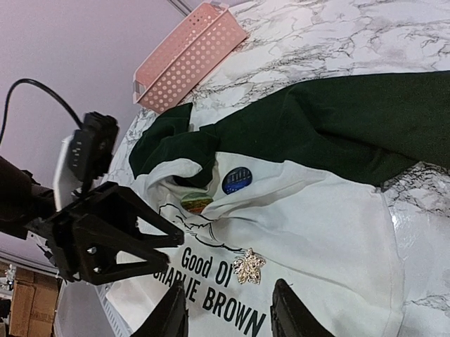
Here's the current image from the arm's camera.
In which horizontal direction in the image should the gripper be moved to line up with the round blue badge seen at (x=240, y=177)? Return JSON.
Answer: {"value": "right"}
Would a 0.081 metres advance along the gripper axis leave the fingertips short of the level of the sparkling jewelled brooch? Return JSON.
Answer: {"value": true}
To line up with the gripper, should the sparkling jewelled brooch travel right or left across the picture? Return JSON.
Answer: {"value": "left"}
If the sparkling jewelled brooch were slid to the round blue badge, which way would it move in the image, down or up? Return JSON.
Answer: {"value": "up"}
